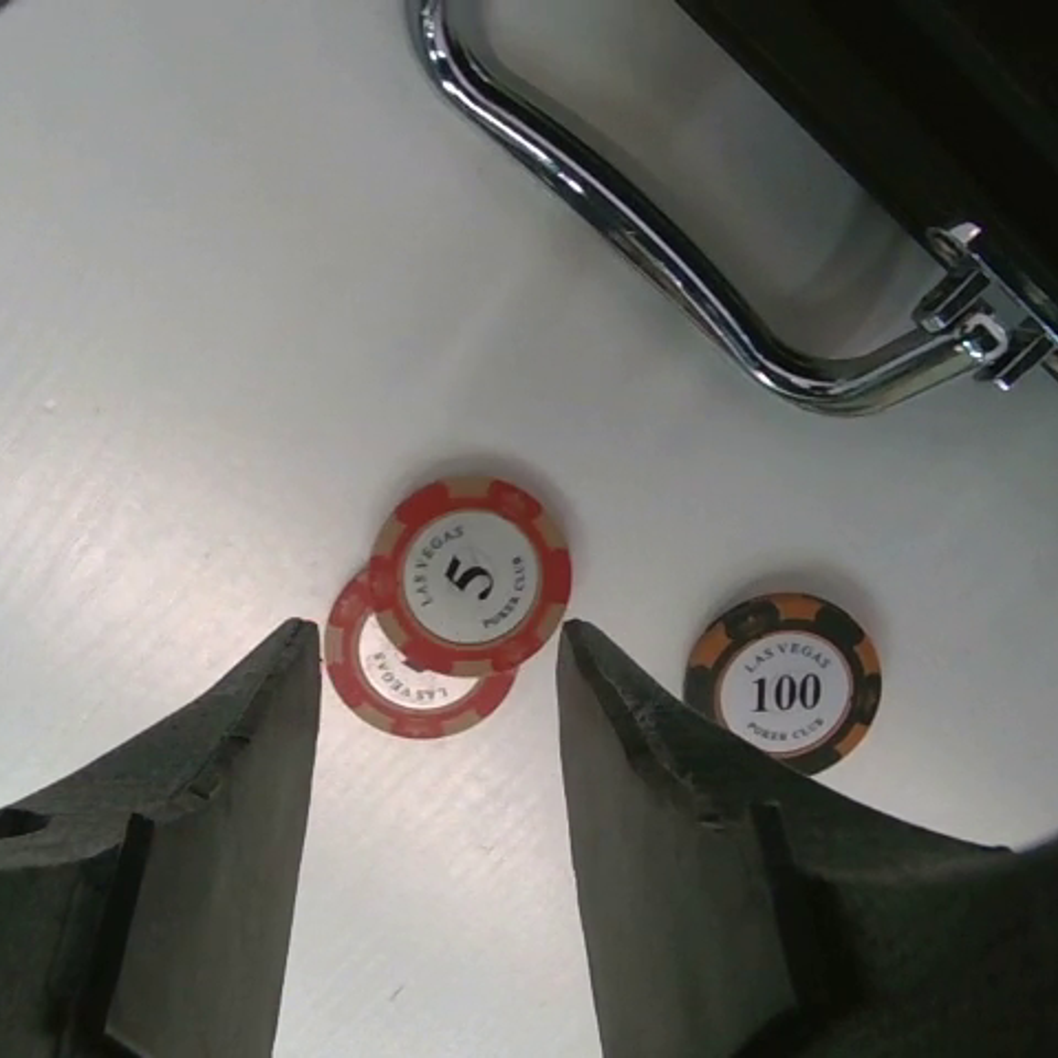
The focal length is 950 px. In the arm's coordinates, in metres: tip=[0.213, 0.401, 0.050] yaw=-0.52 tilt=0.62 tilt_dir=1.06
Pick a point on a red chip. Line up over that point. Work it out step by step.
Red chip: pixel (470, 560)
Going straight down, the gripper lands at: (441, 557)
Gap right in the picture ≈ 0.006 m
Gap up in the picture ≈ 0.000 m
Picture right, in the arm's axes = (cos(yaw), sin(yaw)) = (cos(-0.52), sin(-0.52)) = (0.868, -0.497)
Picture up, in the arm's axes = (-sin(yaw), cos(yaw)) = (0.497, 0.868)
Move = gap right * picture right + gap up * picture up = 0.006 * (0.868, -0.497) + 0.000 * (0.497, 0.868) = (0.005, -0.003) m
New position = tip + move = (0.213, 0.401) + (0.005, -0.003) = (0.218, 0.398) m
Length of the move = sqrt(0.005^2 + (-0.003)^2) = 0.006 m
Lined up to begin with (within 0.02 m)? 0.006 < 0.02, so yes
